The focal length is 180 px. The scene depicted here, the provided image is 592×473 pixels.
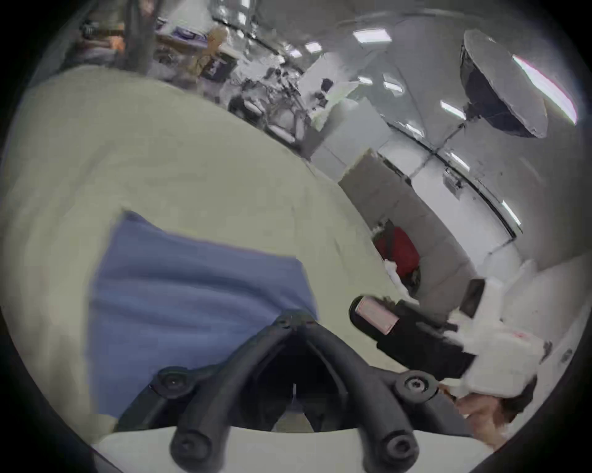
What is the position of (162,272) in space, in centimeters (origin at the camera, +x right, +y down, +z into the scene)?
(-13.3, 3.6, 13.9)

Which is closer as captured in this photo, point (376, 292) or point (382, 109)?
point (376, 292)

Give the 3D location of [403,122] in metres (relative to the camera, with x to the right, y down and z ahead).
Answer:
(5.069, -5.408, 6.118)

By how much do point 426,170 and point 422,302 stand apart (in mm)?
7065

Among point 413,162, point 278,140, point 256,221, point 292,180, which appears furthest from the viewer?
point 413,162

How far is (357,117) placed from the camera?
253.2cm

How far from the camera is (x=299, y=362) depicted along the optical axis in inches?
3.06

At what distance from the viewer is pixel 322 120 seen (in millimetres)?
3048

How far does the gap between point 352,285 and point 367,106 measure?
3.333 meters

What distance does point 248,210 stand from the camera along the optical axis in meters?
0.322

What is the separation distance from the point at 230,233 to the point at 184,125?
408 mm

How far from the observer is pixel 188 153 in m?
0.302

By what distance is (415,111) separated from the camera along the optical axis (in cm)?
519.8

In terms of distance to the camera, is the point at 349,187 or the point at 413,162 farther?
the point at 413,162

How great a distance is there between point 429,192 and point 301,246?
7.056 m

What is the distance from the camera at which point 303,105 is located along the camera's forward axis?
220.5 centimetres

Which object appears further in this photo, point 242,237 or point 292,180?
point 292,180

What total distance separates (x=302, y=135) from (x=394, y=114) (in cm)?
668.0

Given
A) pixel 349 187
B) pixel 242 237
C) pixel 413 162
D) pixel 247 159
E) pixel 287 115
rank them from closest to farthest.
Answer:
pixel 242 237 → pixel 247 159 → pixel 349 187 → pixel 287 115 → pixel 413 162

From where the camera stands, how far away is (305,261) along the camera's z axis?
0.338 metres

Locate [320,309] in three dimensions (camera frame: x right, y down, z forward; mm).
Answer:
(39, 120, 273)

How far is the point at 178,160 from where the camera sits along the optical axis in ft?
0.880

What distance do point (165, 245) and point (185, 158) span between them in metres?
0.225
